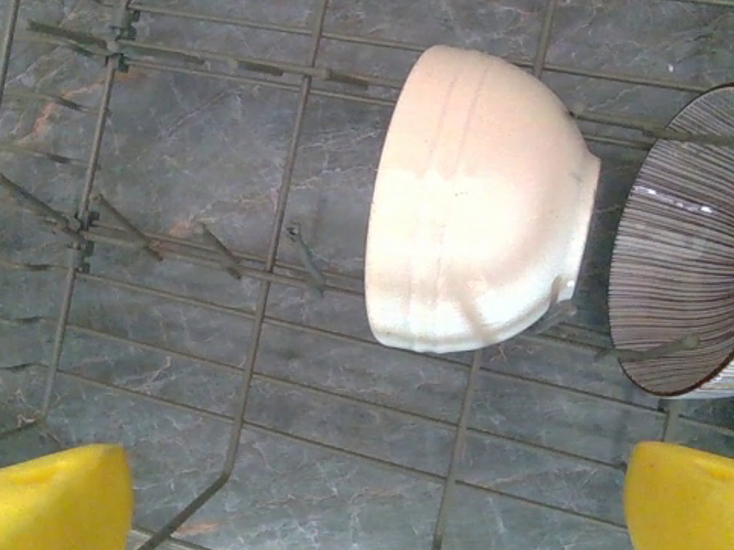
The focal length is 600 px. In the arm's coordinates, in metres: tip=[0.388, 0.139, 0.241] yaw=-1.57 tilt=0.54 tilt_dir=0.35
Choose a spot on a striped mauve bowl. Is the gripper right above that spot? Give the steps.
Striped mauve bowl: pixel (731, 282)
Spot straight below the gripper: (463, 337)
Offset right in the image: about 0.111 m
Offset up in the image: about 0.029 m
Image right, in the arm's axes = (cos(yaw), sin(yaw)) = (cos(-1.57), sin(-1.57)) = (0.001, -1.000)
Image up, in the arm's axes = (-sin(yaw), cos(yaw)) = (1.000, 0.001)
Move = offset right * image right + offset up * image up = 0.111 * (0.001, -1.000) + 0.029 * (1.000, 0.001) = (0.029, -0.111) m
New position = tip + move = (0.388, 0.139) + (0.029, -0.111) = (0.417, 0.028) m
Distance to move = sqrt(0.029^2 + (-0.111)^2) = 0.115 m
Lined up (within 0.02 m)? 0.115 >= 0.02, so no
